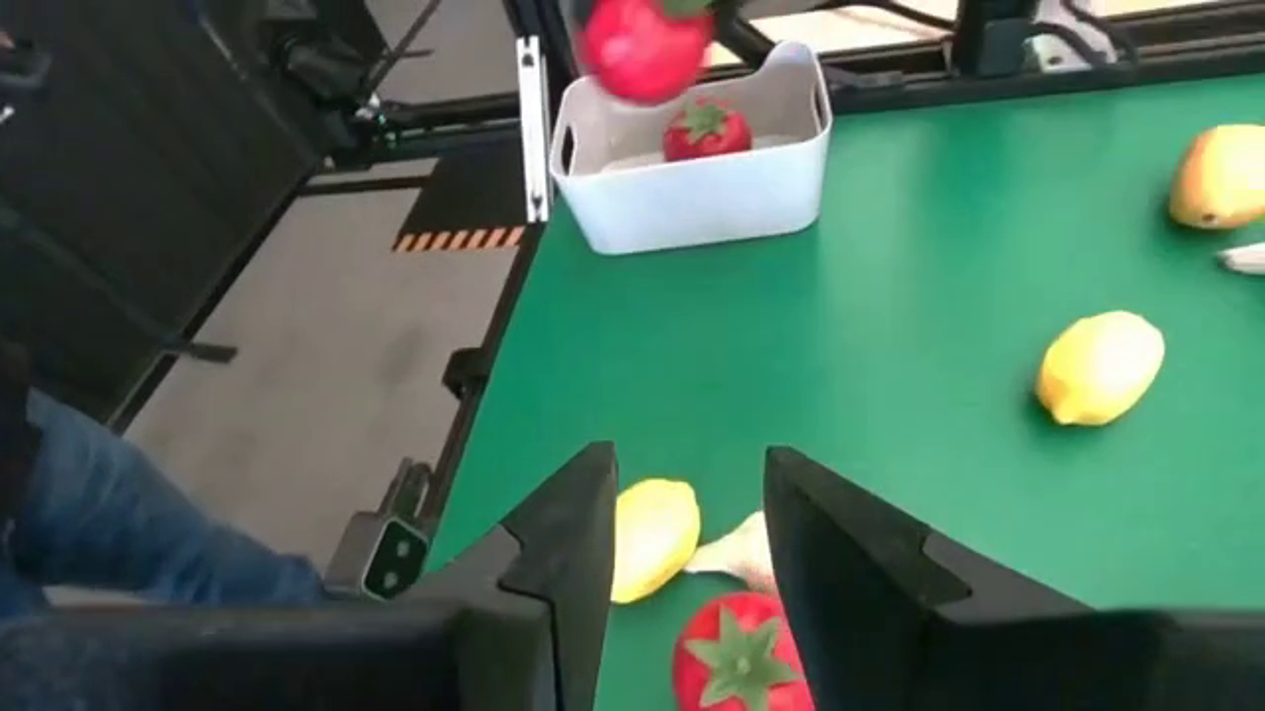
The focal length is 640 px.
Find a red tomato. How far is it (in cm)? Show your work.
Position in the image: (643, 48)
Edges: (582, 36), (701, 65)
Span in the image = √((701 - 582)² + (65 - 36)²) = 122 px
Actual span ≈ 6.1 cm
Distance = focal length · actual span / span in the image = 640 · 6.1 / 122 = 32.0 cm
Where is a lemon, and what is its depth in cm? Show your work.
Position in the image: (1103, 356)
Edges: (1051, 414), (1145, 321)
Span in the image = √((1145 - 1051)² + (414 - 321)²) = 132 px
Actual span ≈ 6.6 cm
Distance = focal length · actual span / span in the image = 640 · 6.6 / 132 = 32.0 cm
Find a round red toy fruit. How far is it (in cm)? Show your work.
Position in the image: (708, 131)
Edges: (664, 133), (746, 121)
Span in the image = √((746 - 664)² + (133 - 121)²) = 83 px
Actual span ≈ 6.2 cm
Distance = focal length · actual span / span in the image = 640 · 6.2 / 83 = 47.8 cm
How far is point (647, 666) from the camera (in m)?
0.319
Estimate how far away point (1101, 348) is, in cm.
32.0
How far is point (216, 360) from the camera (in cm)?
186.2
